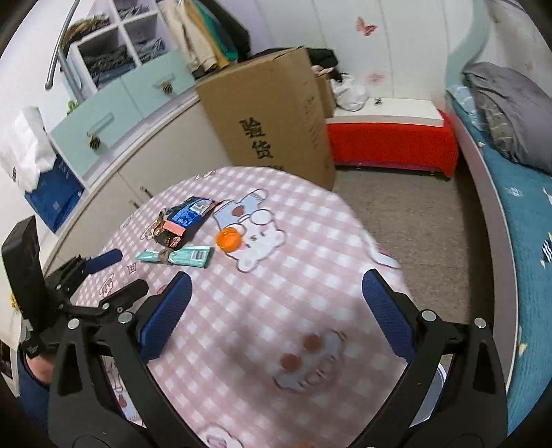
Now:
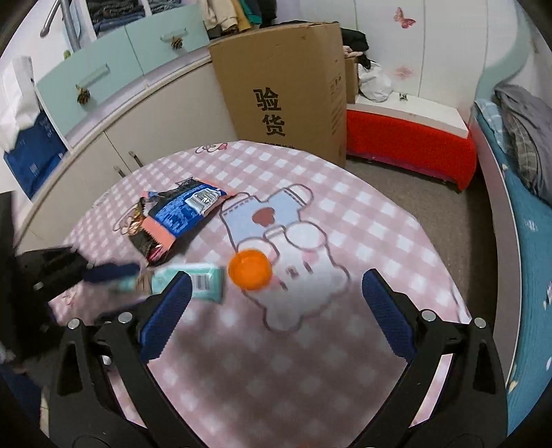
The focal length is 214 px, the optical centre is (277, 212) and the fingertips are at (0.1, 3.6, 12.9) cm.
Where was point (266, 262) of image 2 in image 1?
[239, 235]
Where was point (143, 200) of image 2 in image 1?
[162, 213]
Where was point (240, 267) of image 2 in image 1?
[224, 239]
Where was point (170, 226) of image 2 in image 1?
[181, 223]
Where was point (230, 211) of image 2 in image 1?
[218, 212]
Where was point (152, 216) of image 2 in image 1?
[169, 219]
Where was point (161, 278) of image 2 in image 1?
[176, 253]
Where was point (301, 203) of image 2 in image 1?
[260, 200]
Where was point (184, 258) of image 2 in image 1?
[191, 243]
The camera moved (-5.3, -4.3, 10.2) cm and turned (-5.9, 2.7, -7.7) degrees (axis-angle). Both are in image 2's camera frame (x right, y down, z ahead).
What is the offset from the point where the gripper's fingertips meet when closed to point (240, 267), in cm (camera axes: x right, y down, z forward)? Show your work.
Same point in image 1: (224, 239)
Lens distortion: small
Corrected for the turn = (224, 239) rotated by (5.9, -2.7, 7.7) degrees = (212, 209)
Shift in y = 209 − 267 = -58 px
Pixels from centre = 209 − 212 = -3 px
Depth = (focal length × move down − pixels from centre × move ahead) / shift = (214 × (-4.3) − (-3) × 10.2) / (-58) = (-920.2 − (-30.6)) / (-58) = -889.6 / (-58) = 15.3 cm
Right of the camera ≈ -2.8 cm
Down from the camera ≈ 4.0 cm
From the fingertips = (right, down, depth) − fingertips = (-2.8, 4.0, 15.3) − (0.1, 3.6, 12.9) = (-2.9, 0.4, 2.4) cm
Between the fingers? no
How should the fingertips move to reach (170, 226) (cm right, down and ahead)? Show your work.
Same point in image 1: (181, 223)
Lens distortion: small
Corrected for the turn = (181, 223) rotated by (5.9, -2.7, 7.7) degrees = (169, 187)
Shift in y = 187 − 226 = -39 px
Pixels from centre = 187 − 212 = -25 px
Depth = (focal length × move down − pixels from centre × move ahead) / shift = (214 × (-4.3) − (-25) × 10.2) / (-39) = (-920.2 − (-255)) / (-39) = -665.2 / (-39) = 17.1 cm
Right of the camera ≈ -9.4 cm
Down from the camera ≈ 1.2 cm
From the fingertips = (right, down, depth) − fingertips = (-9.4, 1.2, 17.1) − (0.1, 3.6, 12.9) = (-9.5, -2.4, 4.2) cm
Between the fingers? no
